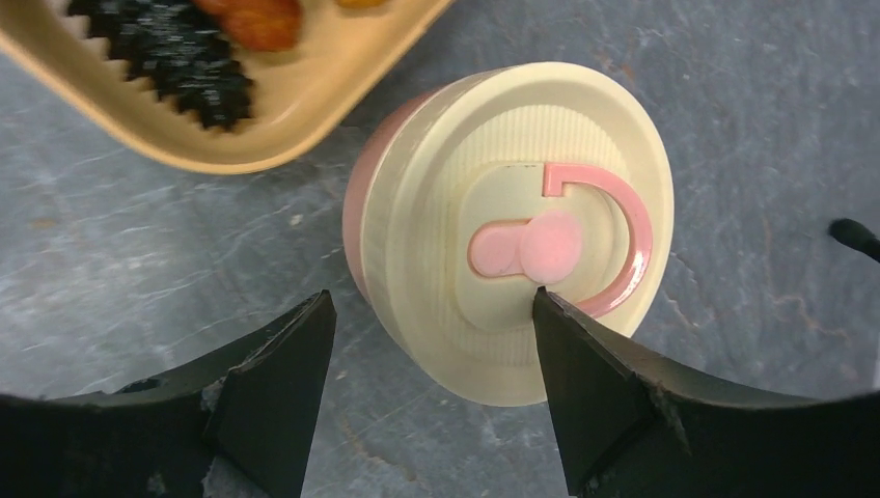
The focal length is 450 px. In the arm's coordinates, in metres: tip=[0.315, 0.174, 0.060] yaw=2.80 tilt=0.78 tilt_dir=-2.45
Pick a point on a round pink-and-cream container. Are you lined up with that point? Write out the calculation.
Round pink-and-cream container: pixel (509, 196)
Spot straight below the gripper: (433, 300)
Error right in the picture ≈ 0.019 m
Error up in the picture ≈ 0.035 m
Picture right, in the arm's axes = (cos(yaw), sin(yaw)) = (cos(2.80), sin(2.80)) = (-0.942, 0.335)
Picture up, in the arm's axes = (-sin(yaw), cos(yaw)) = (-0.335, -0.942)
Move = error right · picture right + error up · picture up = 0.019 · (-0.942, 0.335) + 0.035 · (-0.335, -0.942) = (-0.030, -0.027) m
Target = tip + move = (0.315, 0.174) + (-0.030, -0.027) = (0.285, 0.147) m
Distance to move = √((-0.030)² + (-0.027)²) = 0.040 m
Lined up (within 0.02 m)? 0.040 ≥ 0.02, so no
